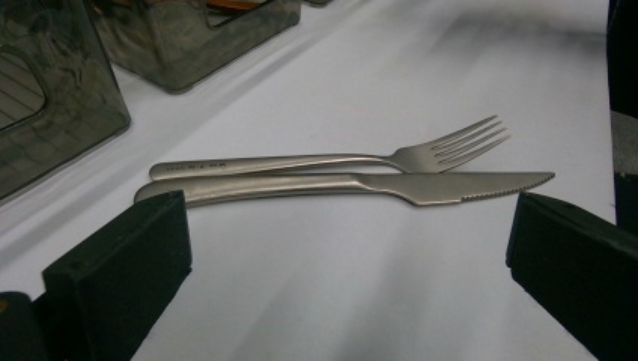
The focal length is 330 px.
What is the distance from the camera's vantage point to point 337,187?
171 mm

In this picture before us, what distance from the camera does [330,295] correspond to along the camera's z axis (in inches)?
5.37

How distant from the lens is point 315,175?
0.17m

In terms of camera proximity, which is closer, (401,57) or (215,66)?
(215,66)

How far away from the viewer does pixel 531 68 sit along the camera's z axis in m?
0.29

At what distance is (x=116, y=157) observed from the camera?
0.18 m

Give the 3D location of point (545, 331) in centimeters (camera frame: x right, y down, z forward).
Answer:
(9.4, 6.3, 13.5)

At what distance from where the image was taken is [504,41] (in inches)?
12.52

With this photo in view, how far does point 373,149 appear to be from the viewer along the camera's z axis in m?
0.20

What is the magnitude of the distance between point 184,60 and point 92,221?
110 mm

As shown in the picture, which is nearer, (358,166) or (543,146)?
(358,166)

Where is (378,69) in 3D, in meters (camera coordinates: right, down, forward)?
(0.048, -0.089, 0.262)

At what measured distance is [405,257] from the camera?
0.497 ft

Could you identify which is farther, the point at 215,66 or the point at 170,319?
the point at 215,66

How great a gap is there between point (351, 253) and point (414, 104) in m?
0.13

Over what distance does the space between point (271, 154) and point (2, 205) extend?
12.8cm

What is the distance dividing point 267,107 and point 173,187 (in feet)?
0.28
